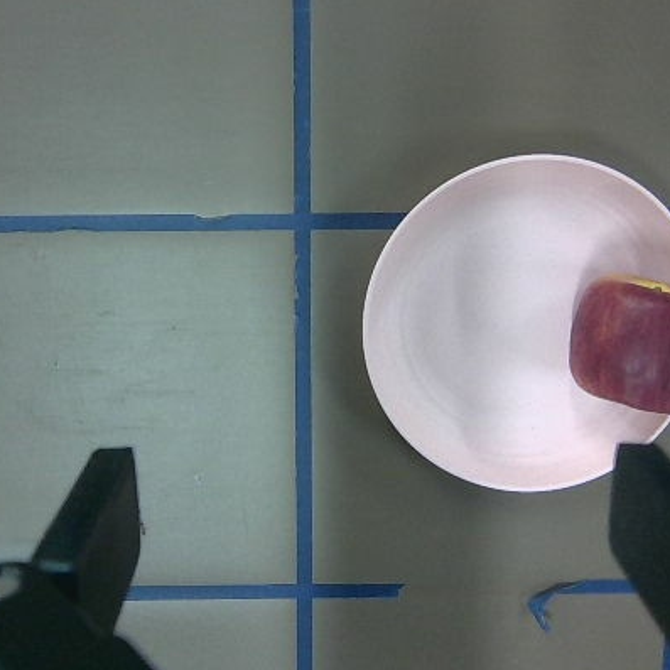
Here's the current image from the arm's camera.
* **lateral gap from the fingertips to the plate located at <483, 270>:** 8.0 cm to the right
* **fingertip plane to the plate located at <483, 270>:** 31.0 cm
* **required lateral move for the apple located at <645, 341>:** Right
* **the apple located at <645, 341> forward separation from the fingertips along the tool axis:** 24.2 cm
